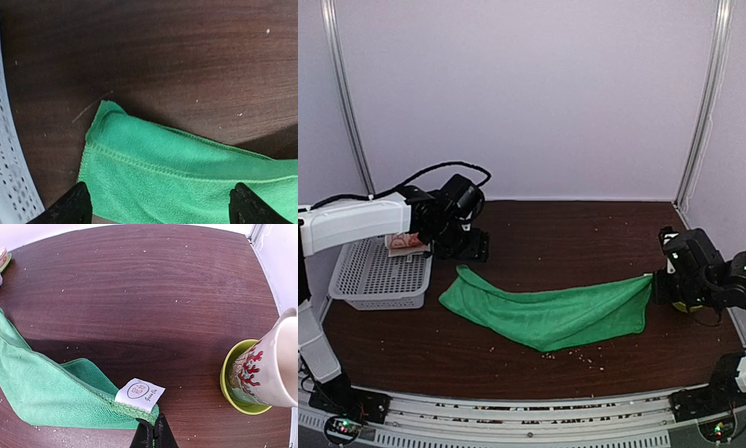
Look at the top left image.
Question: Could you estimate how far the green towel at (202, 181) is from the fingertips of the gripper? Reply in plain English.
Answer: 4.2 inches from the fingertips.

